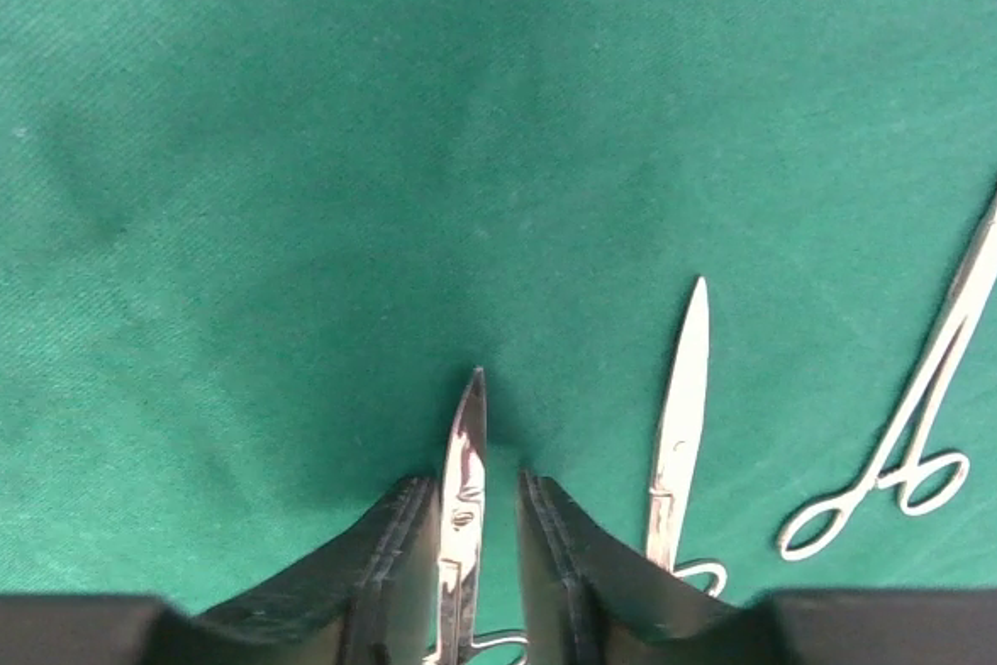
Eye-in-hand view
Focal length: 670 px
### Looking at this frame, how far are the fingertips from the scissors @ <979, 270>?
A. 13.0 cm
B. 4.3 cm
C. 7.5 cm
A. 13.0 cm

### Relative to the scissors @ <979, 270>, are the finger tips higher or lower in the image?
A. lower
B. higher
A. lower

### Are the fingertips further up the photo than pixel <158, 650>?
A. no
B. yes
B. yes

